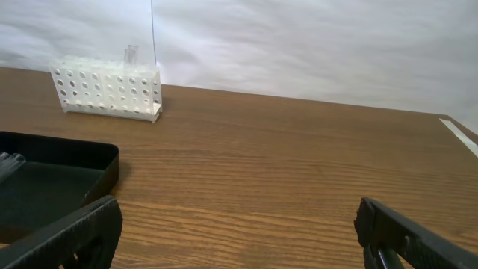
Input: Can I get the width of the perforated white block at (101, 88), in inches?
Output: 4.0
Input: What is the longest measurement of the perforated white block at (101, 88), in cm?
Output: 18.8
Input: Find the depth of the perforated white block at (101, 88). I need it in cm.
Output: 44.5
